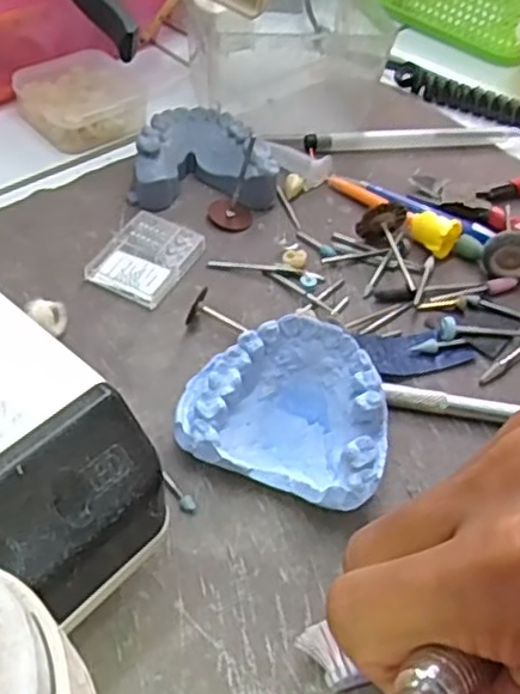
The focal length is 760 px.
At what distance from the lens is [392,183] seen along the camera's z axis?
15.10 inches

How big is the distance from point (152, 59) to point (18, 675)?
1.360ft

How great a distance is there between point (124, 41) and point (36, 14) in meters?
0.114

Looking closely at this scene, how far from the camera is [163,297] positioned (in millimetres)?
314

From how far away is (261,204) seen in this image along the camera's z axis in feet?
1.172

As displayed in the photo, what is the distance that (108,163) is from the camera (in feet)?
1.224

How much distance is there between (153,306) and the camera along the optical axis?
310 millimetres

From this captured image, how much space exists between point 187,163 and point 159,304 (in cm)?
9.1

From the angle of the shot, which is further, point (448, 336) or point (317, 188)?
point (317, 188)

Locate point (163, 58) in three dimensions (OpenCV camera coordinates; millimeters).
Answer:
(-58, -174, 451)

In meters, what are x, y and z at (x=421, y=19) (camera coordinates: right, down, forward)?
(0.109, -0.221, 0.503)

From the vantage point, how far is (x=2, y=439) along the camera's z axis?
186 mm

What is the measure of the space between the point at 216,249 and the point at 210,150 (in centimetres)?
6.0

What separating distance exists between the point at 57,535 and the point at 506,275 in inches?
9.25

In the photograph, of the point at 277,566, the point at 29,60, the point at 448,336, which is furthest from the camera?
the point at 29,60

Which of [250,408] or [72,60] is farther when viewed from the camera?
[72,60]

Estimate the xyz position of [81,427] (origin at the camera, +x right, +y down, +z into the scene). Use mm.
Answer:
(-44, 20, 192)

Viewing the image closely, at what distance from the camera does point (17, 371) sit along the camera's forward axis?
7.88 inches

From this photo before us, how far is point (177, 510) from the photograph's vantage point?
0.827 feet

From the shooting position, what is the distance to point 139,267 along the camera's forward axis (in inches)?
12.64

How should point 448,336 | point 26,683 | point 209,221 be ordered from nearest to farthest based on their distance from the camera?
point 26,683 → point 448,336 → point 209,221

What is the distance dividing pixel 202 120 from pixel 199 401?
174 millimetres

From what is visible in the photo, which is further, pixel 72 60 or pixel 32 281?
pixel 72 60
